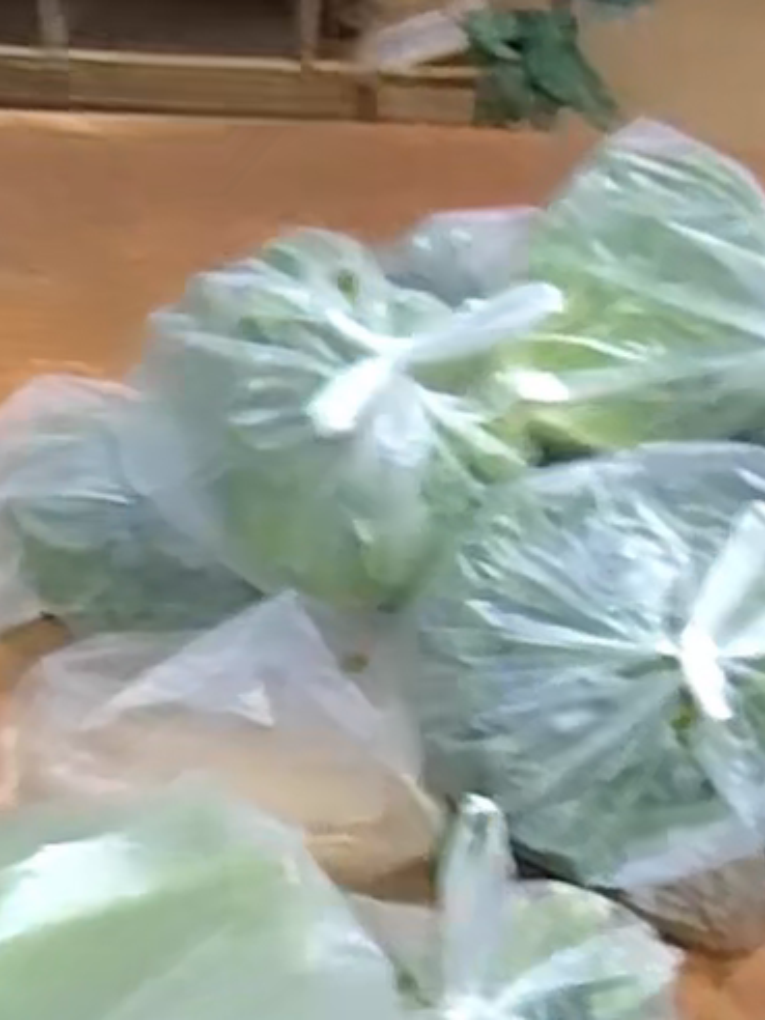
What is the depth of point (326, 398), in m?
0.849
